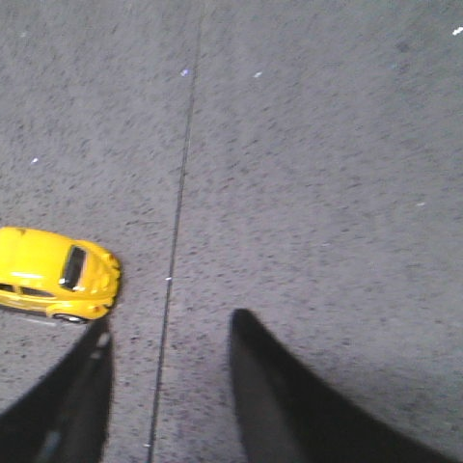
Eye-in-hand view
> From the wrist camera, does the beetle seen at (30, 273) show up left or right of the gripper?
To line up with the beetle seen at (30, 273), the gripper must shift left.
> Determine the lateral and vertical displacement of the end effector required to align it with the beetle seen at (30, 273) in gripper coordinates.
In gripper coordinates, pointing the fingers straight at the beetle seen at (30, 273) calls for a shift of 3.1 inches left and 1.9 inches down.
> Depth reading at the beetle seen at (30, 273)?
From the lens, the beetle seen at (30, 273) is about 10.3 inches away.
